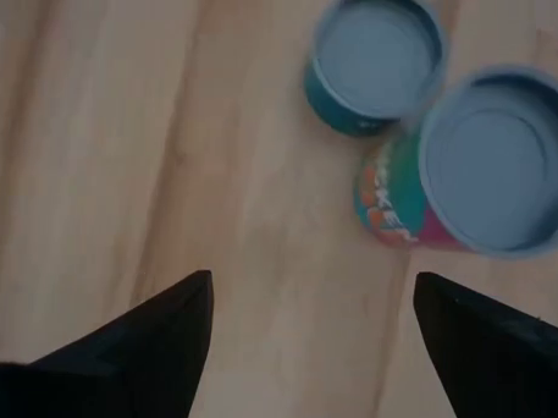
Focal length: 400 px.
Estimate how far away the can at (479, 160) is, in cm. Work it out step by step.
Real span ≈ 6.2 cm
Edge pixels: (470, 250), (490, 67)
Span in pixels = sqrt((490 - 470)^2 + (250 - 67)^2) = 184 px
Distance = focal length * real span / span in pixels = 400 * 6.2 / 184 = 13.5 cm
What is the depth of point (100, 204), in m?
0.20
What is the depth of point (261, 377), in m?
0.21
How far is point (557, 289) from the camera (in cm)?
22.5
